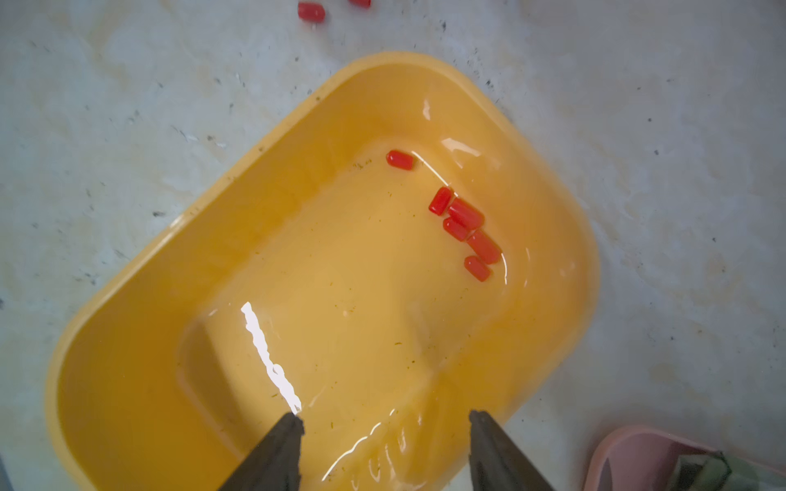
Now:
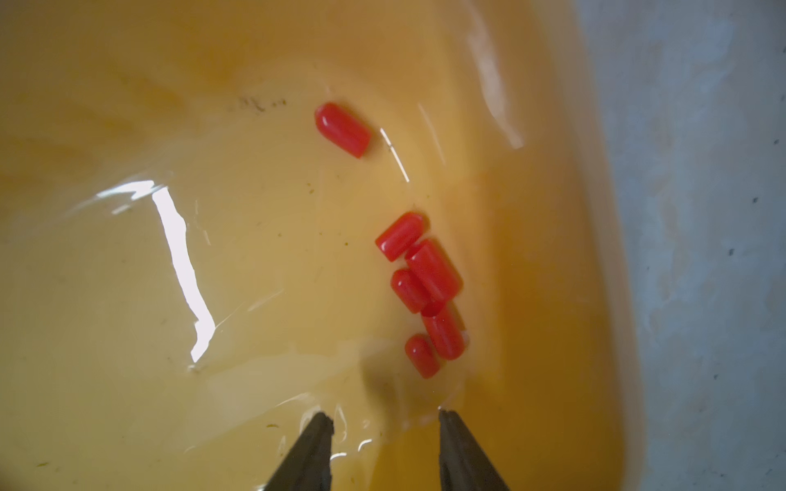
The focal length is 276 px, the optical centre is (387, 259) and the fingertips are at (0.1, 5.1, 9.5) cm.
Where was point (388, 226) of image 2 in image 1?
[433, 198]
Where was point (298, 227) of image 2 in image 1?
[386, 210]
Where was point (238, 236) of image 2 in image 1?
[358, 224]
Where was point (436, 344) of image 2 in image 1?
[482, 257]
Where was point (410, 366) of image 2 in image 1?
[471, 276]
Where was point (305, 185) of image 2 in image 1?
[387, 193]
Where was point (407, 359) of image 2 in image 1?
[468, 272]
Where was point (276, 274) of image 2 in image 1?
[380, 239]
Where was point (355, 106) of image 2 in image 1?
[402, 149]
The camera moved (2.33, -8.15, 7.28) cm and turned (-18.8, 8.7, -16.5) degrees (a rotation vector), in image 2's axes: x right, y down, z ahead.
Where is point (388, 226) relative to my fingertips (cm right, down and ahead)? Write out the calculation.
Match in image 1: (433, 198)
Lens distortion: small
With the camera's turn undone = (433, 198) rotated by (18.8, -8.7, 16.5) degrees = (425, 107)
Shift in y = 107 - 226 = -119 px
Pixels from centre = 107 - 259 = -152 px
Depth = (focal length * move down - pixels from centre * move ahead) / shift = (276 * (-8.15) - (-152) * 7.28) / (-119) = (-2249.4 - (-1106.56)) / (-119) = -1142.84 / (-119) = 9.6 cm
Right of the camera = (x - centre x) * depth / focal length = (388 - 387) * 9.6 / 276 = 0.0 cm
Down from the camera = (y - centre y) * depth / focal length = (226 - 259) * 9.6 / 276 = -1.1 cm
Offset = (right, down, depth) - fingertips = (0.0, -1.1, 9.6) - (0.1, 5.1, 9.5) = (-0.1, -6.2, 0.1) cm
Is that point where the fingertips would close? no
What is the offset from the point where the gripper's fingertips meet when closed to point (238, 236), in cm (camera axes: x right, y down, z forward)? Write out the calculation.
Match in image 1: (358, 224)
Lens distortion: small
With the camera's turn undone = (358, 224) rotated by (18.8, -8.7, 16.5) degrees = (336, 108)
Shift in y = 108 - 236 = -128 px
Pixels from centre = 108 - 259 = -151 px
Depth = (focal length * move down - pixels from centre * move ahead) / shift = (276 * (-8.15) - (-151) * 7.28) / (-128) = (-2249.4 - (-1099.28)) / (-128) = -1150.12 / (-128) = 9.0 cm
Right of the camera = (x - centre x) * depth / focal length = (238 - 387) * 9.0 / 276 = -4.9 cm
Down from the camera = (y - centre y) * depth / focal length = (236 - 259) * 9.0 / 276 = -0.8 cm
Offset = (right, down, depth) - fingertips = (-4.9, -0.8, 9.0) - (0.1, 5.1, 9.5) = (-5.0, -5.9, -0.5) cm
Is that point where the fingertips would close? no
